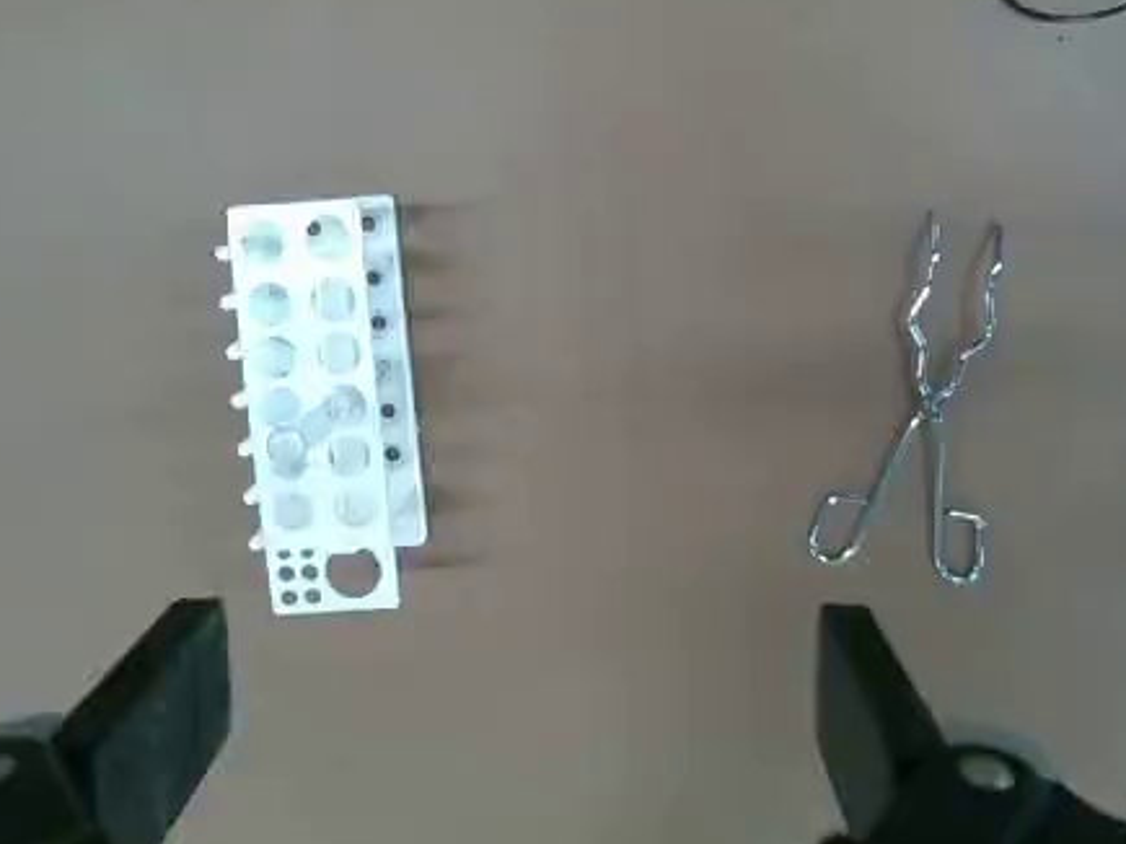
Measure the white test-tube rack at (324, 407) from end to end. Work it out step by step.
True size ≈ 22.0 cm
Opposite edges: (303, 199), (345, 609)
Apparent size = √((345 - 303)² + (609 - 199)²) = 412 px
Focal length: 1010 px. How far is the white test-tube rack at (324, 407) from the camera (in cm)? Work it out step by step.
Depth = focal length · true size / apparent size = 1010 · 22.0 / 412 = 53.9 cm
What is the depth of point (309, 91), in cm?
60.5
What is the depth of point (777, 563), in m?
0.64
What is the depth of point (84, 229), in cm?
61.8
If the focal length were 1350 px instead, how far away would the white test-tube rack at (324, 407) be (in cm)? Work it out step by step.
Depth = focal length · true size / apparent size = 1350 · 22.0 / 412 = 72.1 cm
